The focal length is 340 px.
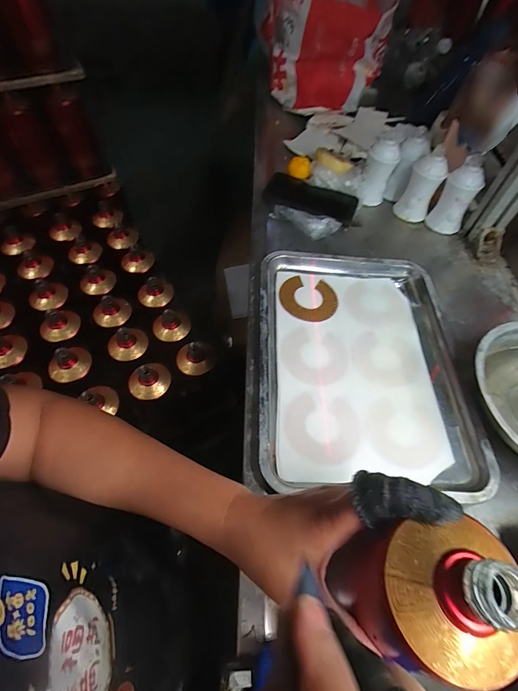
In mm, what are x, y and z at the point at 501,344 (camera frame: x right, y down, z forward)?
(315, -1, 447)

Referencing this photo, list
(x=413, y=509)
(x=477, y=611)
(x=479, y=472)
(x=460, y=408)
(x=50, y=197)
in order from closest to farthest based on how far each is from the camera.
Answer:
(x=477, y=611) → (x=413, y=509) → (x=479, y=472) → (x=460, y=408) → (x=50, y=197)

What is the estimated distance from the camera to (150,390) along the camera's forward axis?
0.62 m

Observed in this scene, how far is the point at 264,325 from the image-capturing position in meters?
0.45

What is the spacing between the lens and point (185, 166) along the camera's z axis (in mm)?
959

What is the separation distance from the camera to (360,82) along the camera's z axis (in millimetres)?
791

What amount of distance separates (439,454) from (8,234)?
3.353 feet

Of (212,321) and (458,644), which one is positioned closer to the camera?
(458,644)

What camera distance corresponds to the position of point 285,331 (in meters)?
0.46

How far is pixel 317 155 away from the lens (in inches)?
25.07

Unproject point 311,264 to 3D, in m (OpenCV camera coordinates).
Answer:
(0.080, -0.122, 0.520)

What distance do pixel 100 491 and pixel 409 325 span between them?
41.3cm

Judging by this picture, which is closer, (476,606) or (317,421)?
(476,606)

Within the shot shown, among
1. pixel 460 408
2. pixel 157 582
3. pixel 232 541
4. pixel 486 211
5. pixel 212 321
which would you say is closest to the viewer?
pixel 232 541

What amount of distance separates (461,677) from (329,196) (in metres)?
0.63

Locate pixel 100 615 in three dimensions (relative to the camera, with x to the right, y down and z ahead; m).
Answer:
(-0.117, 0.199, 0.254)

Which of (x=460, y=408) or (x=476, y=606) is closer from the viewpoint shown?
(x=476, y=606)

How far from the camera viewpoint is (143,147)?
90.7 cm

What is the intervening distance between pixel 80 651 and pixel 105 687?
4.2 centimetres

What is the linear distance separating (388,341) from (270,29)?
0.76m

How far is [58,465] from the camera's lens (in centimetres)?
28.3

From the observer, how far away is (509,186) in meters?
0.52

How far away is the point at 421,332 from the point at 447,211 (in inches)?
10.35
